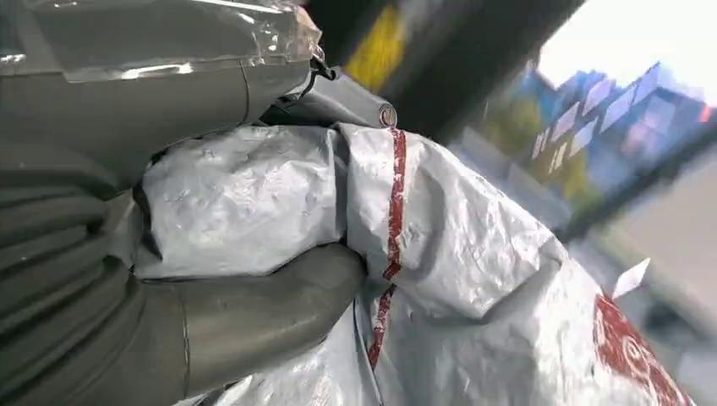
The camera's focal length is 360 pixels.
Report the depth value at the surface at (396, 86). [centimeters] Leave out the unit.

23.6

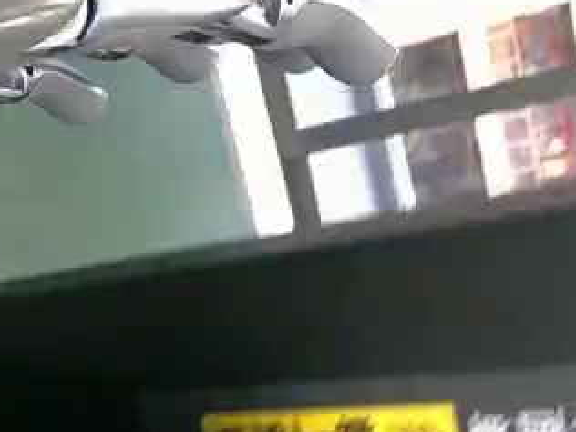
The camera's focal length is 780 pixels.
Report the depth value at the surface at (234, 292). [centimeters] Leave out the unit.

23.9

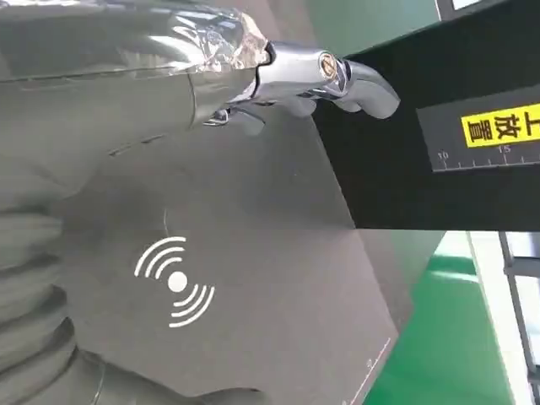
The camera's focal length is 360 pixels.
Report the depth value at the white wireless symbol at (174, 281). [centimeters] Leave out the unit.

19.9

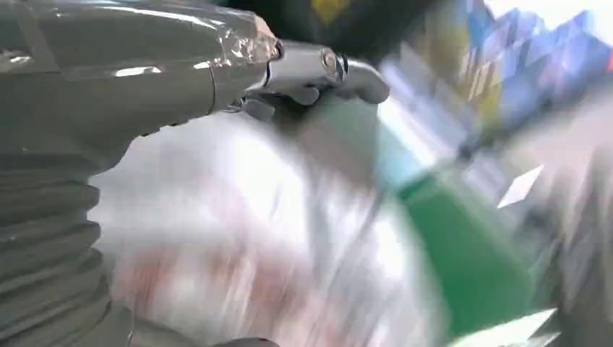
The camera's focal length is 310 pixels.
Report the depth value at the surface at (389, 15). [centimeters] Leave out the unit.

23.5

